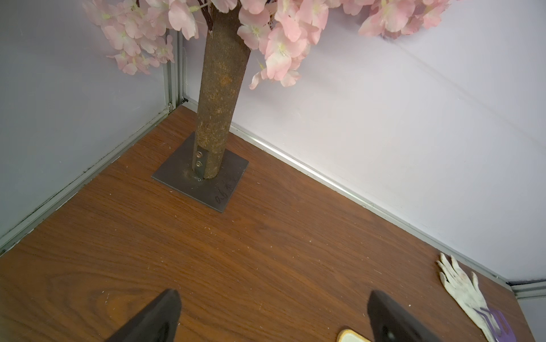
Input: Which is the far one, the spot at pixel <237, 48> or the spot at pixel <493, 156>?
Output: The spot at pixel <493, 156>
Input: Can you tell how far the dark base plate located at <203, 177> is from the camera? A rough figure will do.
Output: Around 38 centimeters
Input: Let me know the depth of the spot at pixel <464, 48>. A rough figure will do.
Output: Around 30 centimeters
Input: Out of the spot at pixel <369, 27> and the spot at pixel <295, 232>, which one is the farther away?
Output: The spot at pixel <295, 232>
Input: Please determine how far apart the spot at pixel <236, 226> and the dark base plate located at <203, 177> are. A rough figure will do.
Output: Around 11 centimeters
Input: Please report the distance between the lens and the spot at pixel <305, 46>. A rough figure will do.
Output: Around 17 centimeters
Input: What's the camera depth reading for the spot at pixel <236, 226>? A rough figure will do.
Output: Around 36 centimeters
